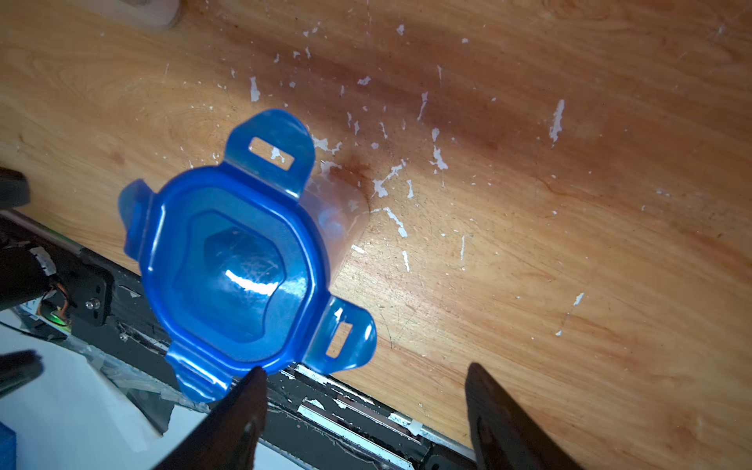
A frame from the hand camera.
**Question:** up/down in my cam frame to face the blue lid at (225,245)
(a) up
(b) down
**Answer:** (a) up

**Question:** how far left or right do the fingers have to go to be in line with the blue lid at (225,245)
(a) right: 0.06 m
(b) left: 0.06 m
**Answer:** (b) left: 0.06 m

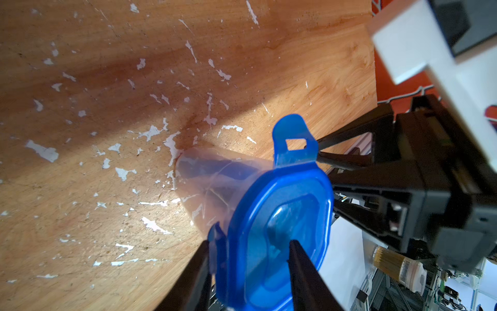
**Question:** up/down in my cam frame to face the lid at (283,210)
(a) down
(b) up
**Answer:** (b) up

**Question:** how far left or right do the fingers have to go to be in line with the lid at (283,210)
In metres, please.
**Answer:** right: 0.02 m

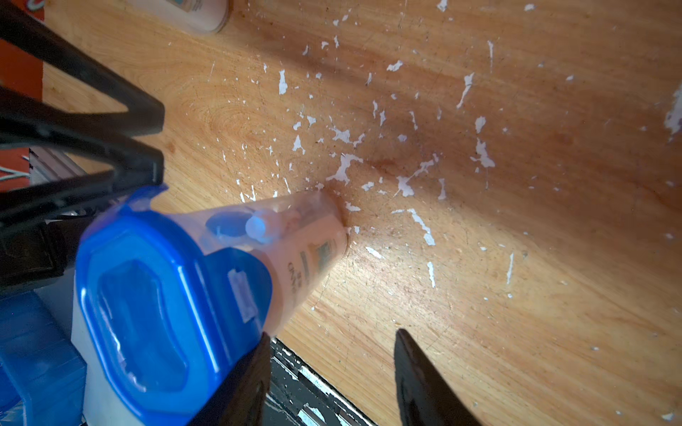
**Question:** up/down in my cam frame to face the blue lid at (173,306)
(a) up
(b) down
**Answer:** (a) up

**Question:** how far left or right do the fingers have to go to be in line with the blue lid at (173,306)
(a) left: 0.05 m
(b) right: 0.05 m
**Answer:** (a) left: 0.05 m

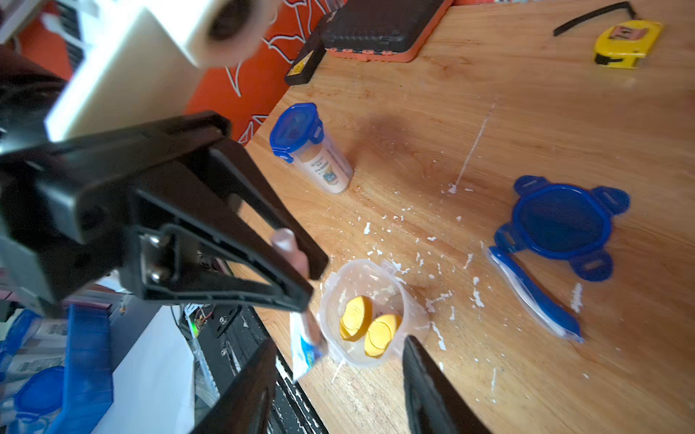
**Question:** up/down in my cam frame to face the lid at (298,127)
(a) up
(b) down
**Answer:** (a) up

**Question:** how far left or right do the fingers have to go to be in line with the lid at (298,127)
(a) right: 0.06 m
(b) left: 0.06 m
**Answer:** (b) left: 0.06 m

